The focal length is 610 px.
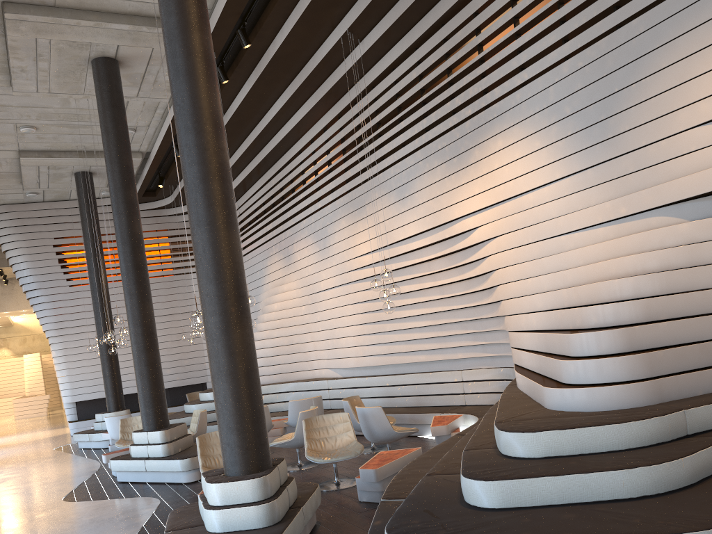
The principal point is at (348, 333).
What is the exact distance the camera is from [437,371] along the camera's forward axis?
368 inches

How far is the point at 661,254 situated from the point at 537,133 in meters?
2.05

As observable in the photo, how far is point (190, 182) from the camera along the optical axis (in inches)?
185

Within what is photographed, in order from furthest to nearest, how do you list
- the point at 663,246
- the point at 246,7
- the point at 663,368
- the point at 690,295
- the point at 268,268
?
the point at 268,268
the point at 246,7
the point at 663,246
the point at 690,295
the point at 663,368

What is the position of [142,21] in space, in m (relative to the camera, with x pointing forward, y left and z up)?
(7.98, 2.68, 4.06)

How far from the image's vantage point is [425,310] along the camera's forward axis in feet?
29.6

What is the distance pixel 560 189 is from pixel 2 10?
691 cm

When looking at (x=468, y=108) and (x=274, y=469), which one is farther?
(x=468, y=108)

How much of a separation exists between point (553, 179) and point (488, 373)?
3360mm

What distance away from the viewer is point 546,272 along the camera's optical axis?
20.3 ft

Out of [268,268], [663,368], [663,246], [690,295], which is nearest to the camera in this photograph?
[663,368]

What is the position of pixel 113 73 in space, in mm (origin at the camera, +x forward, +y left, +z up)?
(8667, 3325, 3675)

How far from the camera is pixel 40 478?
10188mm

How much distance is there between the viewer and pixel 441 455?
5.96 meters

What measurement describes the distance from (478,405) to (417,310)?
166 cm

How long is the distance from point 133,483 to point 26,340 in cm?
2941

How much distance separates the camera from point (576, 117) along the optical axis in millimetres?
5732

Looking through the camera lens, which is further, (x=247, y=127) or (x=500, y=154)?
(x=247, y=127)

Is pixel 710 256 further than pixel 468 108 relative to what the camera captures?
No

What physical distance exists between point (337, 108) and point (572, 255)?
552 centimetres

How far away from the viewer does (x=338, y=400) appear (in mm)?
10840

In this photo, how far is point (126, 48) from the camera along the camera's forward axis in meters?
8.47

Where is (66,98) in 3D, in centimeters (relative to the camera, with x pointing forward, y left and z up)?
(1006, 463, 385)
